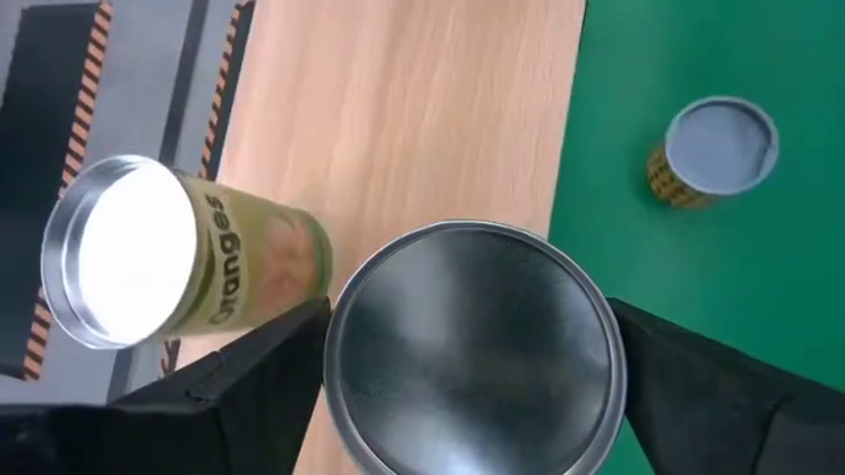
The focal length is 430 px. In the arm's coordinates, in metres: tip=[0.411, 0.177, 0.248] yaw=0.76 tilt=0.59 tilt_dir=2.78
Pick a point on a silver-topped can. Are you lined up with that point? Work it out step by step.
Silver-topped can: at (474, 346)
Spot straight below the gripper: (465, 316)
Offset right in the picture ≈ 0.004 m
Offset up in the picture ≈ -0.006 m
Picture right, in the arm's axes = (cos(yaw), sin(yaw)) = (cos(0.76), sin(0.76)) = (0.725, 0.689)
Picture up, in the arm's axes = (-sin(yaw), cos(yaw)) = (-0.689, 0.725)
Move = offset right × picture right + offset up × picture up = 0.004 × (0.725, 0.689) + (-0.006) × (-0.689, 0.725) = (0.007, -0.002) m
Target = tip + move = (0.411, 0.177) + (0.007, -0.002) = (0.418, 0.175) m
Distance to move = √(0.007² + (-0.002)²) = 0.007 m
Lined up (within 0.02 m)? 0.007 < 0.02, so yes
